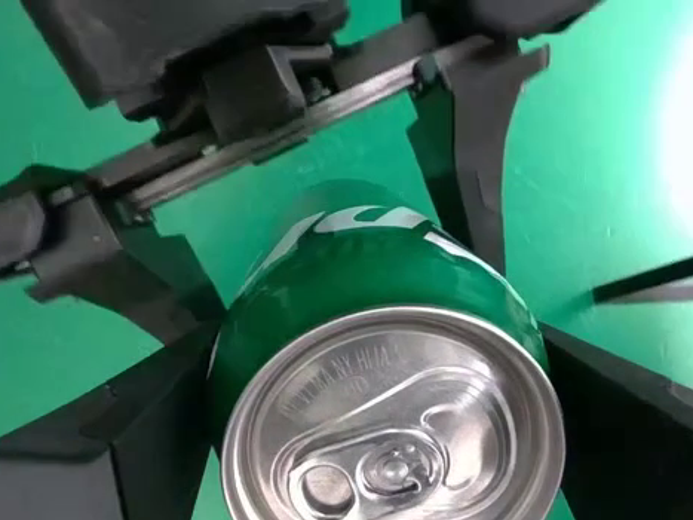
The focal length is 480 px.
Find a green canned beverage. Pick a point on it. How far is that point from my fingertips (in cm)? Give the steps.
Where the fingertips would meet: pixel (383, 345), depth ≈ 10.9 cm
Green canned beverage: pixel (388, 407), depth ≈ 7.8 cm
Ahead = object depth − fingertip depth = 7.8 − 10.9 = -3.1 cm
Right of the fingertips ≈ -0.2 cm
Down from the fingertips ≈ 0.5 cm
Straight-line distance = √(ahead² + right² + down²) = √((-3.1)² + (-0.2)² + 0.5²) = 3.1 cm
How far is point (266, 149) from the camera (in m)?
0.137
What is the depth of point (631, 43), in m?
0.399
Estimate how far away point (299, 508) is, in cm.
8.1
